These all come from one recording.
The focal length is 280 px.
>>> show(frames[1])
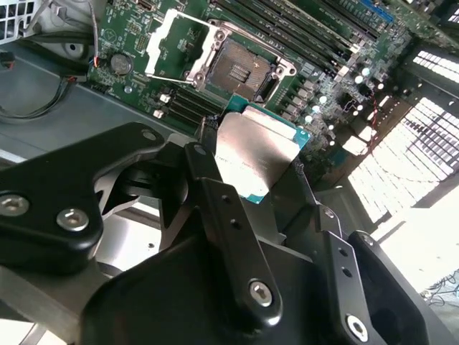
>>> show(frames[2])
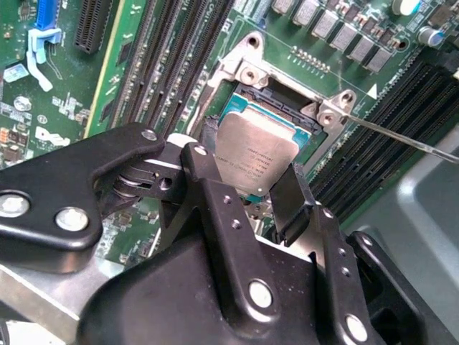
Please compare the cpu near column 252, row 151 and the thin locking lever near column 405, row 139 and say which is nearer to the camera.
The thin locking lever
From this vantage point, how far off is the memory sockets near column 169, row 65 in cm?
13.5 cm
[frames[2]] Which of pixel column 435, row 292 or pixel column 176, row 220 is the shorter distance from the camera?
Pixel column 176, row 220
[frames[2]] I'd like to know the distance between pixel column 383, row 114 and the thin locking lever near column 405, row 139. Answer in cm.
4.2 cm
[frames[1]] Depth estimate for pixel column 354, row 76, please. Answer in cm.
30.0 cm
